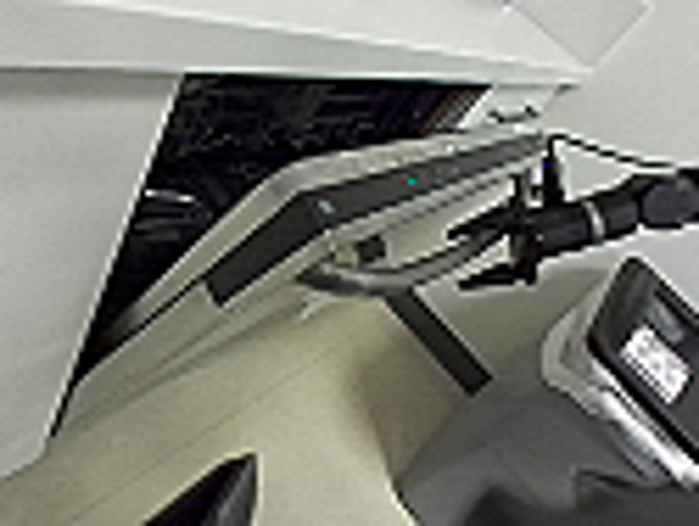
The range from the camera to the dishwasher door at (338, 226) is 0.353 m.
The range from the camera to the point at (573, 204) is 0.625 m.
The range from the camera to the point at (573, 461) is 0.896 m.
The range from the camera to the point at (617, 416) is 0.796 m.
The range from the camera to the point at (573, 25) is 1.183 m.
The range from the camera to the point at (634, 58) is 1.154 m.
